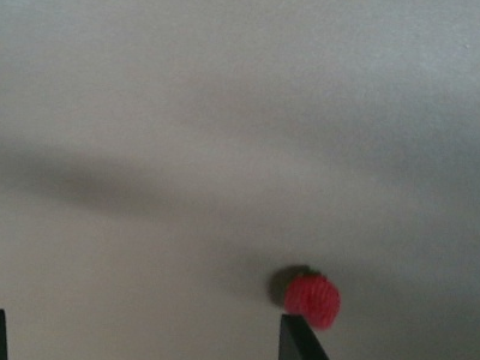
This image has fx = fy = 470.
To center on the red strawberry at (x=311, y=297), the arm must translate right.
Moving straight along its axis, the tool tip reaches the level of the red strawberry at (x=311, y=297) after 10.0 cm.
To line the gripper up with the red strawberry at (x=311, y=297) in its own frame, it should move 9.0 cm right and 2.3 cm down.
